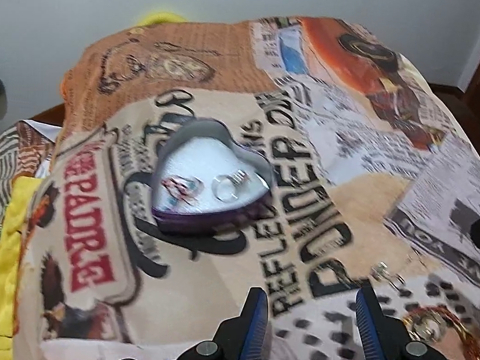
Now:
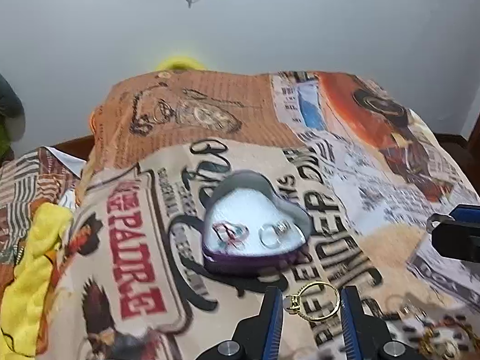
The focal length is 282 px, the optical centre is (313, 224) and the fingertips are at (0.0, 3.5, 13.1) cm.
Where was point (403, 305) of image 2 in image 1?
[376, 269]
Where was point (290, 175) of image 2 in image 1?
[256, 121]
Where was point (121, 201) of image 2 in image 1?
[78, 165]
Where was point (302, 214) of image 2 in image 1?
[264, 162]
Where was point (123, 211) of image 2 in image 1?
[79, 175]
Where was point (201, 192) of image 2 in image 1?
[158, 146]
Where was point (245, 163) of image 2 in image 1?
[212, 112]
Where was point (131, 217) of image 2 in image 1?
[87, 181]
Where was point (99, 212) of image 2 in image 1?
[58, 179]
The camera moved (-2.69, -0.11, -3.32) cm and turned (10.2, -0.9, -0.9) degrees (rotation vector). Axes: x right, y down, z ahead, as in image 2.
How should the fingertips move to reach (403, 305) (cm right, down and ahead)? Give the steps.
Same point in image 1: (376, 269)
Lens distortion: too large to triangulate
Depth ≈ 21.1 cm
Right of the camera ≈ 7.3 cm
Down from the camera ≈ 6.4 cm
From the fingertips = (right, down, depth) - fingertips = (7.3, 6.4, 21.1) - (0.0, 3.5, 13.1) = (7.3, 2.9, 8.0) cm
Between the fingers? no
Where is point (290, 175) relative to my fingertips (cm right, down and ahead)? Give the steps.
Same point in image 1: (256, 121)
Lens distortion: too large to triangulate
Depth ≈ 32.7 cm
Right of the camera = (x - centre x) × depth / focal length = (290 - 313) × 32.7 / 282 = -2.7 cm
Down from the camera = (y - centre y) × depth / focal length = (175 - 224) × 32.7 / 282 = -5.7 cm
From the fingertips = (right, down, depth) - fingertips = (-2.7, -5.7, 32.7) - (0.0, 3.5, 13.1) = (-2.7, -9.2, 19.6) cm
Between the fingers? no
